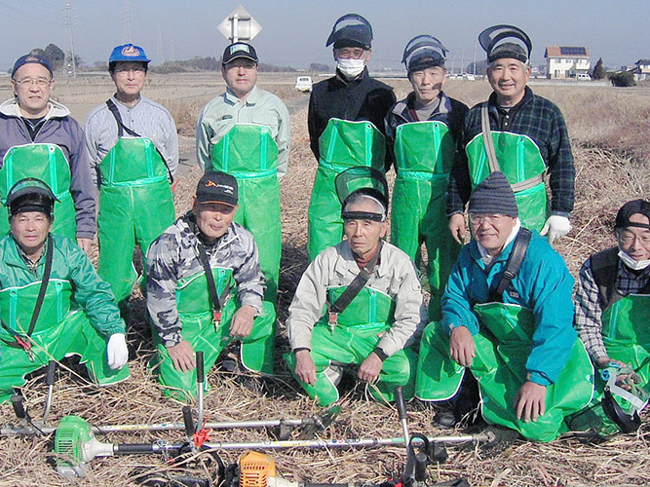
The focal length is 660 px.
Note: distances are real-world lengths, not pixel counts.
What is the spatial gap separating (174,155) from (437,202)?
196cm

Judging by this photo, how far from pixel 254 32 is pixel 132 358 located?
3340 millimetres

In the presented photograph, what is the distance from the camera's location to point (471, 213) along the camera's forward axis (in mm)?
3549

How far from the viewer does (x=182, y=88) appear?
50137mm

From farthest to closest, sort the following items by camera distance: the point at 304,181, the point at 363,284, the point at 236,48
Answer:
1. the point at 304,181
2. the point at 236,48
3. the point at 363,284

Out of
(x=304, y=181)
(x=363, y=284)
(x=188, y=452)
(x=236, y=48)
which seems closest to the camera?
(x=188, y=452)

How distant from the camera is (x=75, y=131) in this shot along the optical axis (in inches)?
172

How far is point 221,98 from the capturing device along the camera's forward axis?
15.6 ft

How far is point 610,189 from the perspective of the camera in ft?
26.8

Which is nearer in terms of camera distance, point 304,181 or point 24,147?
point 24,147

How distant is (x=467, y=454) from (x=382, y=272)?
1.10 metres

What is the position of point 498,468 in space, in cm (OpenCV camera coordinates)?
(86, 112, 327)

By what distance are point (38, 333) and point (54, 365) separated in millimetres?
529

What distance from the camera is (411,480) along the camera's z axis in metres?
2.81

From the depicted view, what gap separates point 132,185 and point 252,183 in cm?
83

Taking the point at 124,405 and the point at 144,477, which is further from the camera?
the point at 124,405

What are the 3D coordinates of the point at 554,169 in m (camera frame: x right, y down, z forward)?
(1.45, -0.46, 4.14)

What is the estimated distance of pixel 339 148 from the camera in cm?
464

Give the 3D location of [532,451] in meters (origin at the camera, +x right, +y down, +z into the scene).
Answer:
(1.07, 1.07, 3.40)

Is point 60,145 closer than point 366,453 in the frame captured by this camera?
No

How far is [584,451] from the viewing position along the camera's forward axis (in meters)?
3.44

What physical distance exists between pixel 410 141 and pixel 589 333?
1.63 metres

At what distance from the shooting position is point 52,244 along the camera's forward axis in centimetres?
380
